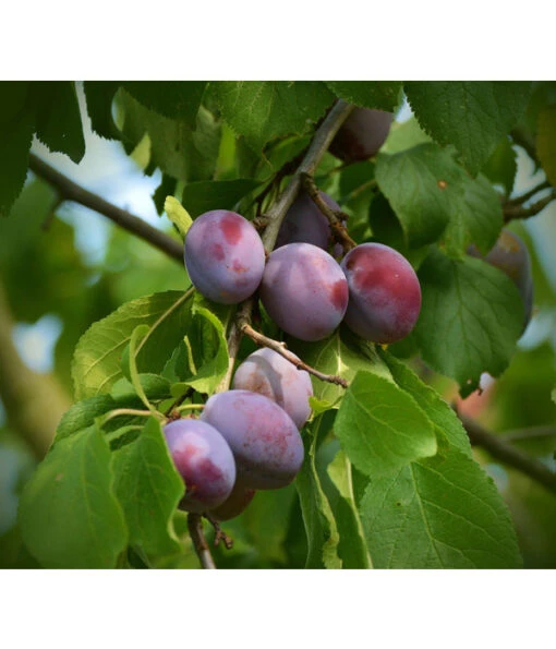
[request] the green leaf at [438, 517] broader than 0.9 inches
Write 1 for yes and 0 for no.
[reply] 1
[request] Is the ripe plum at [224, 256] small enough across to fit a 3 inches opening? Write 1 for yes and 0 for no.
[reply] 1
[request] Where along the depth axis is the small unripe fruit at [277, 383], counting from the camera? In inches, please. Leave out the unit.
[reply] 21.8
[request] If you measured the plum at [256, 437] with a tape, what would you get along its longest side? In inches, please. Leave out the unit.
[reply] 1.7
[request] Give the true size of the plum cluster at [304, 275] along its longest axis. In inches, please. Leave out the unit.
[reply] 4.0
